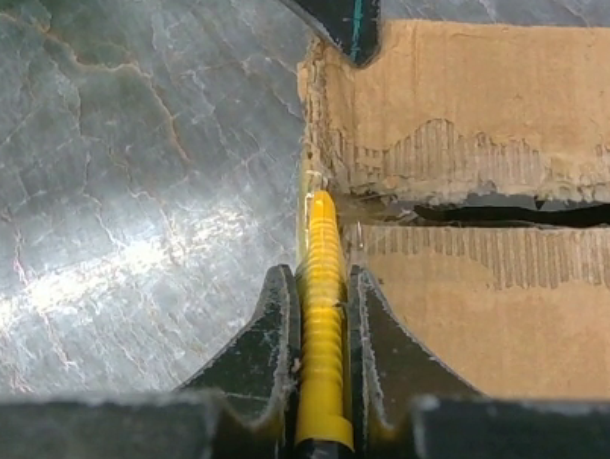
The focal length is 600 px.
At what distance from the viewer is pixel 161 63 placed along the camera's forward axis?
40.6 centimetres

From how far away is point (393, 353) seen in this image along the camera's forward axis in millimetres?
93

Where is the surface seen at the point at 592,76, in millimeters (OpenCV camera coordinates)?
(113, -60, 224)

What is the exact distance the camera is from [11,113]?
1.303 feet

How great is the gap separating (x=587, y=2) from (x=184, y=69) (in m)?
0.299

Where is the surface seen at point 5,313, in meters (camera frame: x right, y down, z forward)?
(-0.183, 0.051, 0.373)

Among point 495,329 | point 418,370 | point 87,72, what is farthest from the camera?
point 87,72

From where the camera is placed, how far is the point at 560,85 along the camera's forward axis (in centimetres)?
22.3

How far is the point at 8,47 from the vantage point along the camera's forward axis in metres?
0.406

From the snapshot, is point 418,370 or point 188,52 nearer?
point 418,370

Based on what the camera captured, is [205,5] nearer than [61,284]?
No

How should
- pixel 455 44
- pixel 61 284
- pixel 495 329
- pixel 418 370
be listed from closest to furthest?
pixel 418 370, pixel 495 329, pixel 455 44, pixel 61 284

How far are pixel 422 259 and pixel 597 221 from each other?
0.069 m

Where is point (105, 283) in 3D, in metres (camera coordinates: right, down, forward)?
(-0.124, 0.033, 0.378)

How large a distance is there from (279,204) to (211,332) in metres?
0.091

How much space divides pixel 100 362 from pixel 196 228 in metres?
0.099

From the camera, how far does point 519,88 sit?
0.729 ft

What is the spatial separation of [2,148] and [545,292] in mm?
347

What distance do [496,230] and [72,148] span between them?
29.3 cm

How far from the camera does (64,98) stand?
1.313 ft

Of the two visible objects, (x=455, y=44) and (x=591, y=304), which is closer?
(x=591, y=304)

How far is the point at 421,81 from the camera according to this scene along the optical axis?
22.3 cm

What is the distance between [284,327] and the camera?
105mm
